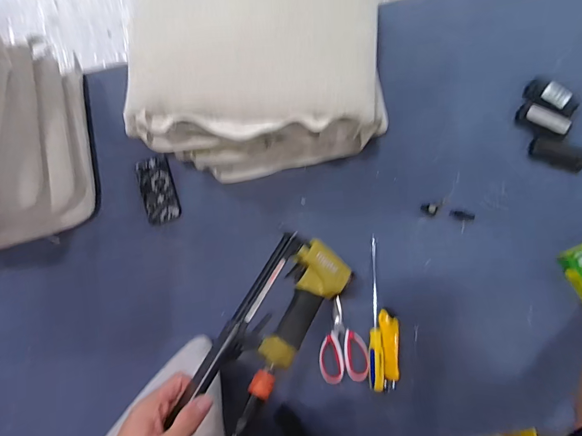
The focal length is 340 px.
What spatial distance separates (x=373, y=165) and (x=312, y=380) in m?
0.484

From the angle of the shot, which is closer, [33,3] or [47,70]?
[47,70]

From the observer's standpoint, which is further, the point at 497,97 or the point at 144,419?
the point at 497,97

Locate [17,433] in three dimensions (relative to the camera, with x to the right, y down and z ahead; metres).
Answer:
(-0.652, 0.516, 0.838)

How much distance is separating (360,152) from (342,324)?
38.6 cm

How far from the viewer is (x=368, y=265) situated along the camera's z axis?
739mm

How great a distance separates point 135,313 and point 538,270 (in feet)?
2.862

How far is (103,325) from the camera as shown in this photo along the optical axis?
794 mm

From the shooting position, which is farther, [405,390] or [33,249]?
[33,249]

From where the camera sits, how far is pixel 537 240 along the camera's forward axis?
27.05 inches

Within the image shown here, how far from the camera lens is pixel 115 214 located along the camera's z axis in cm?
83.3

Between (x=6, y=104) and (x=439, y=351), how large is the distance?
3.324 ft

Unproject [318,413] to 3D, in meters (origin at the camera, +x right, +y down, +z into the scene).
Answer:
(0.055, 0.392, 0.682)

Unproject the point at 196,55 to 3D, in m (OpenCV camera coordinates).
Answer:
(-0.167, -0.291, 0.627)

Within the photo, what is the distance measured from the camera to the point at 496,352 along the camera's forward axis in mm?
676

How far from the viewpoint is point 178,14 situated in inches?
25.13

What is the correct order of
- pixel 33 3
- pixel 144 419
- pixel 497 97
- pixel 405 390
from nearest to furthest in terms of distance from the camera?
pixel 144 419, pixel 405 390, pixel 497 97, pixel 33 3

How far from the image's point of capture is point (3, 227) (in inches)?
28.15

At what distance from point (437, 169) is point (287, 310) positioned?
1.652ft

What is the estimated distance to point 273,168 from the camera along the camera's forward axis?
2.629 feet

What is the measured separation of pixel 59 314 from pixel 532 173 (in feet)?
3.655

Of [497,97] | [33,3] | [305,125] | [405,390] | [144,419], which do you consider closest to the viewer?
[144,419]

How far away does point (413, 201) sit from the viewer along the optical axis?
756 mm
